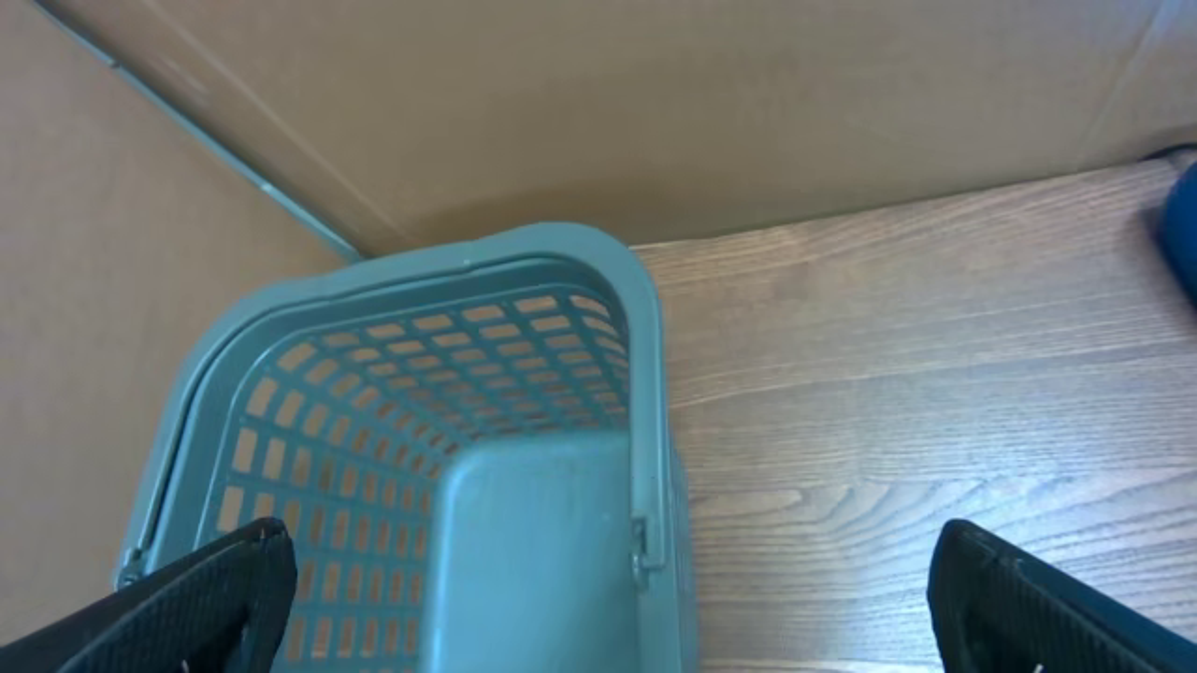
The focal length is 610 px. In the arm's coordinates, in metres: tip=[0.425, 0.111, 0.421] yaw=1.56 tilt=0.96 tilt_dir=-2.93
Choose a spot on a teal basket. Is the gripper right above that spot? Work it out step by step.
Teal basket: pixel (412, 412)
Spot straight below the gripper: (768, 623)
Gap right in the picture ≈ -0.261 m
Gap up in the picture ≈ 0.157 m
Picture right, in the arm's axes = (cos(yaw), sin(yaw)) = (cos(1.56), sin(1.56)) = (0.011, 1.000)
Picture up, in the arm's axes = (-sin(yaw), cos(yaw)) = (-1.000, 0.011)
Move = gap right × picture right + gap up × picture up = -0.261 × (0.011, 1.000) + 0.157 × (-1.000, 0.011) = (-0.160, -0.259) m
Goal = tip + move = (0.425, 0.111) + (-0.160, -0.259) = (0.265, -0.148) m
Length of the move = √((-0.160)² + (-0.259)²) = 0.304 m
Lined up (within 0.02 m)? 0.304 ≥ 0.02, so no
